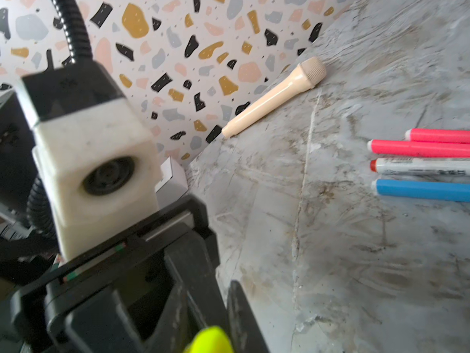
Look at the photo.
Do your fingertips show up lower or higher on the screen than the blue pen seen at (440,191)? lower
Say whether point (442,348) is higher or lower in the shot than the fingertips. lower
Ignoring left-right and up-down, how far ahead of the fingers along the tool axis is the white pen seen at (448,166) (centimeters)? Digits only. 14.6
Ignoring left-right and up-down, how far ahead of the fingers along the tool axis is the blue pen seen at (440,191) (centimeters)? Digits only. 13.2
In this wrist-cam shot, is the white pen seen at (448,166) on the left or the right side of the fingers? right
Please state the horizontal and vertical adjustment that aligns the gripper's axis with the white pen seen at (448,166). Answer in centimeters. 22.3 right, 3.2 down
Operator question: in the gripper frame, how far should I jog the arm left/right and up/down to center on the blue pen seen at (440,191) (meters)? 0.211 right, 0.048 down
